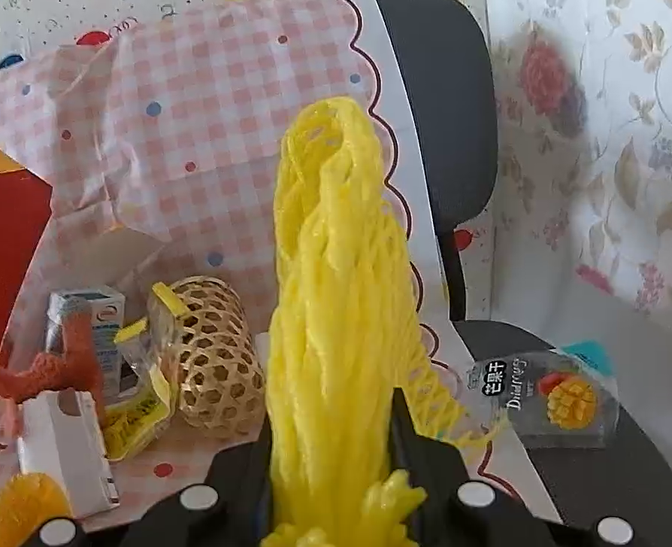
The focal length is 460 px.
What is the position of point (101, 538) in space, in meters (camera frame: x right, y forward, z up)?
(-0.044, 0.067, -0.048)

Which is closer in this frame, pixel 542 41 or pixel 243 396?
pixel 243 396

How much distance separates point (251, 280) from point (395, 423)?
37.6 centimetres

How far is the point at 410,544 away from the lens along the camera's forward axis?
0.069m

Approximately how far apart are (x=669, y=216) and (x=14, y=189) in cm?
59.7

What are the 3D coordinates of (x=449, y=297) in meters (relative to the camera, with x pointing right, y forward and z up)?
(0.121, 0.482, -0.025)

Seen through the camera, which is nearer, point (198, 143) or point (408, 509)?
point (408, 509)

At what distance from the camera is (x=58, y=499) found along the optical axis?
23.6 cm

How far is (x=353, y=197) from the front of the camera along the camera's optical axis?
0.109 metres

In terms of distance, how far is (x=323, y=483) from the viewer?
0.268ft

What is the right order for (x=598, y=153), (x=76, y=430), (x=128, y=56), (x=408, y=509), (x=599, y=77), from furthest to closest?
(x=598, y=153)
(x=599, y=77)
(x=128, y=56)
(x=76, y=430)
(x=408, y=509)

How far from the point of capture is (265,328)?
0.473 meters

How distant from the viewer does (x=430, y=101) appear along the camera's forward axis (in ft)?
1.386

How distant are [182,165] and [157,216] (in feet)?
0.176

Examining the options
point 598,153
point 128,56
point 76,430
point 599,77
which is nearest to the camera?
point 76,430

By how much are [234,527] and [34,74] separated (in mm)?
494

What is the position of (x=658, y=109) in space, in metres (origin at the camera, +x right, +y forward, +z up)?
(0.356, 0.401, 0.187)

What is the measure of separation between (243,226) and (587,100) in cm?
45.5

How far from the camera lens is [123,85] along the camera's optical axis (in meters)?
0.396

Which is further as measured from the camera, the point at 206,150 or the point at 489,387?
the point at 206,150

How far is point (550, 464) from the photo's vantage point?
0.856 feet

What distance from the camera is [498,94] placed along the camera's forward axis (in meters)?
0.686

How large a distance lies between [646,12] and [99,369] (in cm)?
67.0
